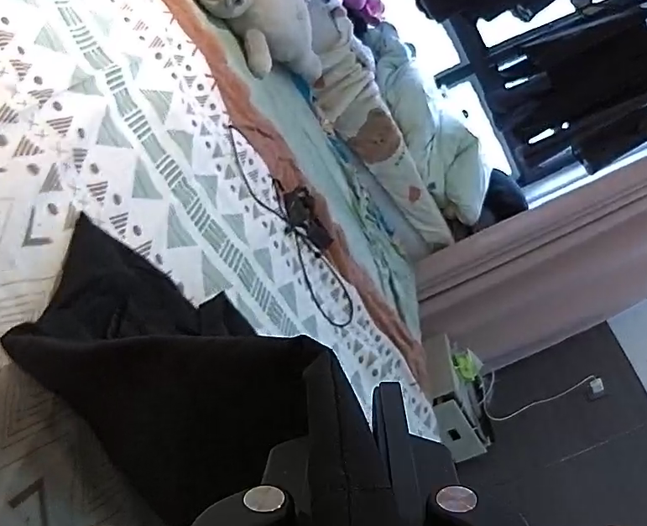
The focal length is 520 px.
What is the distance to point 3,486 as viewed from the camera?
0.923 feet

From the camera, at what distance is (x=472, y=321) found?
2159 mm

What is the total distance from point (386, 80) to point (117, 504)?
6.569 feet

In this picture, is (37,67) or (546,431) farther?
(546,431)

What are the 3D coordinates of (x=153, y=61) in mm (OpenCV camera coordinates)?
(-281, -327, 765)

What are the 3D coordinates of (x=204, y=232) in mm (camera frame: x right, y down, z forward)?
(-174, -44, 737)

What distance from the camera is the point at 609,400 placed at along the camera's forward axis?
1.893 metres

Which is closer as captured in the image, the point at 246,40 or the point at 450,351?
the point at 246,40

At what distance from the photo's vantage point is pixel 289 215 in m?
1.060

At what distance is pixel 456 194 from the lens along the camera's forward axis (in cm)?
207.0

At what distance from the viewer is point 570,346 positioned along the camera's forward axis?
2.222 m

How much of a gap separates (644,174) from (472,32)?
1.236m

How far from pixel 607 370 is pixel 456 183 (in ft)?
3.559

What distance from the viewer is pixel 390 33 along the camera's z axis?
2.135 m

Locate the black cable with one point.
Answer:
[297,226]

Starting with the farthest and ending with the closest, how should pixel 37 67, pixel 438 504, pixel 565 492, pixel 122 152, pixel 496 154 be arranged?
1. pixel 496 154
2. pixel 565 492
3. pixel 122 152
4. pixel 37 67
5. pixel 438 504

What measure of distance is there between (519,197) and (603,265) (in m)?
0.500

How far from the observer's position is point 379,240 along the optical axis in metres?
1.711
